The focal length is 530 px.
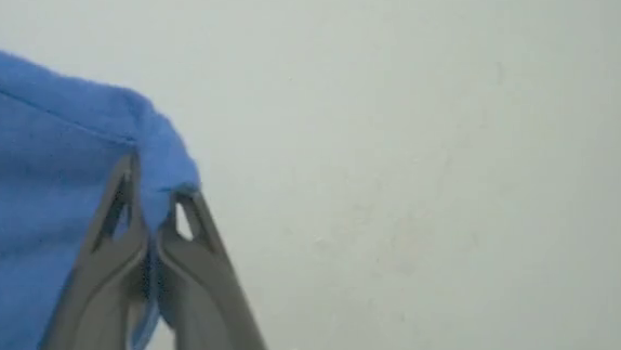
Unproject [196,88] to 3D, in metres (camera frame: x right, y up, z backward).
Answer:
(-0.050, 0.039, -0.237)

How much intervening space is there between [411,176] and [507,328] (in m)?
0.099

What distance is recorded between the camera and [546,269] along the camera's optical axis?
30.5 centimetres

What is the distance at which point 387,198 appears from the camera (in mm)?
269

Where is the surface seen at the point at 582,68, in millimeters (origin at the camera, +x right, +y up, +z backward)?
(122, 50, -285)

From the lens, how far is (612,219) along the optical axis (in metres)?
0.309

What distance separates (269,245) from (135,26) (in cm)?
12.1

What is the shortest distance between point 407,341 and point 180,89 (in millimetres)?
168

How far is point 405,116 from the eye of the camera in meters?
0.262

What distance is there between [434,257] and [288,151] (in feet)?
0.292

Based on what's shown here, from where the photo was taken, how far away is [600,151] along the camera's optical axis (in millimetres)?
298

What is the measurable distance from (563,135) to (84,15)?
229 mm

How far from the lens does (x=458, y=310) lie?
295 millimetres

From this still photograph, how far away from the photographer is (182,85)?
0.770 ft

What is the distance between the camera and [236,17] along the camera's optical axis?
22.9 centimetres

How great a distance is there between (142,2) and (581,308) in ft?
0.875

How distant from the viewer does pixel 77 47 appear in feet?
0.700

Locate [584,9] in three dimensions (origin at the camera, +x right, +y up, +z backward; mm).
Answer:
(122, 76, -280)
